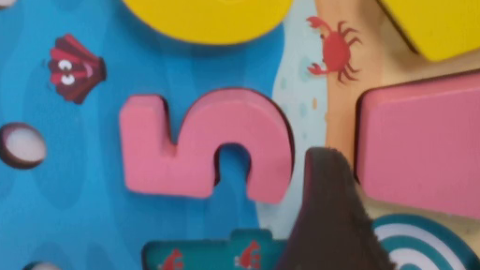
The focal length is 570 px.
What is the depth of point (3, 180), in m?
0.14
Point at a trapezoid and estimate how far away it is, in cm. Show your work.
Pixel: (438, 142)
Edges: (426, 209), (448, 76)
Apparent size = √((448 - 426)² + (209 - 76)²) = 135 px
Actual size ≈ 3.0 cm
Distance from the camera = focal length · actual size / apparent size = 570 · 3.0 / 135 = 12.7 cm
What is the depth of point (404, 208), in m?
0.14
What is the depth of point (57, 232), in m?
0.14
